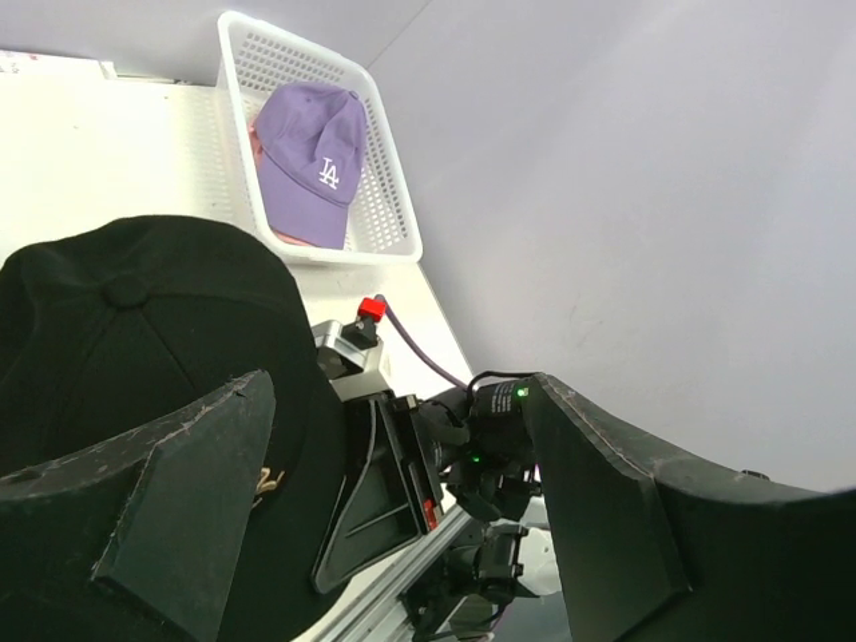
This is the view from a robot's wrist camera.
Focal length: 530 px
How far is the black cap @ (131, 317) from my fingertips? (Unit: centimetres)
13.0 centimeters
